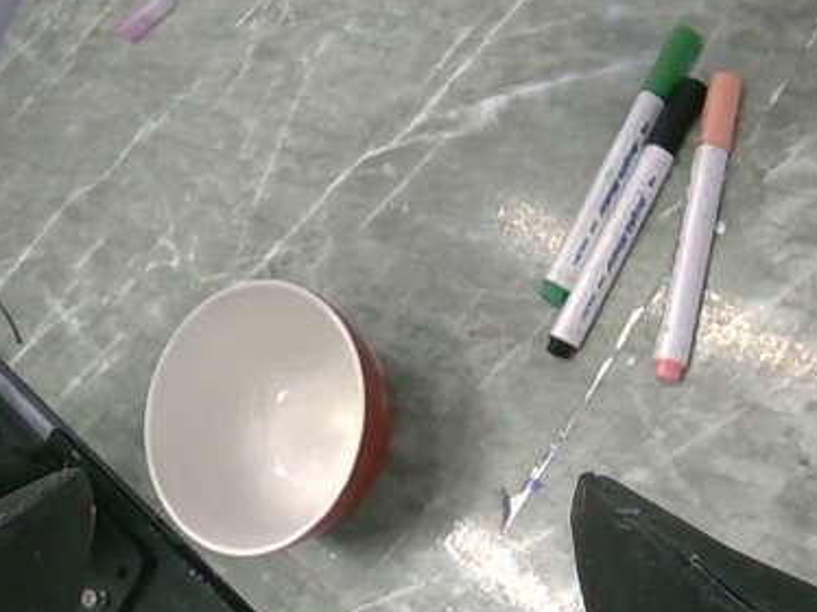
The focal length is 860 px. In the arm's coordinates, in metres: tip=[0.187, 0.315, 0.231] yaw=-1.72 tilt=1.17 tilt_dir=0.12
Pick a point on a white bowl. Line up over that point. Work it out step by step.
White bowl: pixel (265, 398)
Spot straight below the gripper: (650, 541)
Error right in the picture ≈ -0.168 m
Error up in the picture ≈ 0.069 m
Picture right, in the arm's axes = (cos(yaw), sin(yaw)) = (cos(-1.72), sin(-1.72)) = (-0.149, -0.989)
Picture up, in the arm's axes = (-sin(yaw), cos(yaw)) = (0.989, -0.149)
Move = error right × picture right + error up × picture up = -0.168 × (-0.149, -0.989) + 0.069 × (0.989, -0.149) = (0.093, 0.156) m
New position = tip + move = (0.187, 0.315) + (0.093, 0.156) = (0.280, 0.471) m
Length of the move = √(0.093² + 0.156²) = 0.182 m
Lined up to begin with (within 0.02 m)? 0.182 ≥ 0.02, so no
